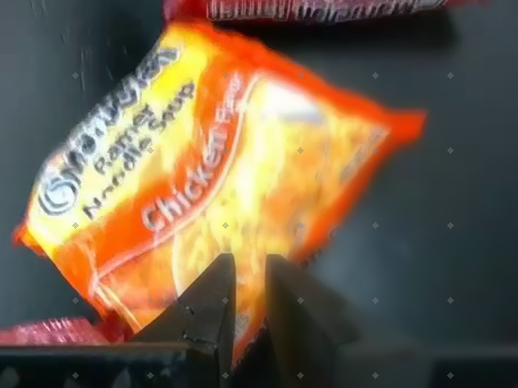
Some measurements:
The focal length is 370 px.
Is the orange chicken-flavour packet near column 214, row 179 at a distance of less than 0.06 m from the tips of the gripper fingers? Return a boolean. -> True
